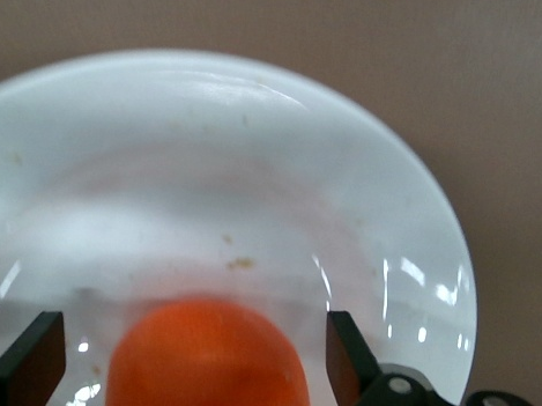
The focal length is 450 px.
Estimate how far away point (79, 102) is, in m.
0.143
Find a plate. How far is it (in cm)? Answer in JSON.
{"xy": [101, 187], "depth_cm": 16.1}
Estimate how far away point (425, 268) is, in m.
0.177
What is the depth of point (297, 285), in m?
0.184
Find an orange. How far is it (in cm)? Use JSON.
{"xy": [203, 361], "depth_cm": 14.5}
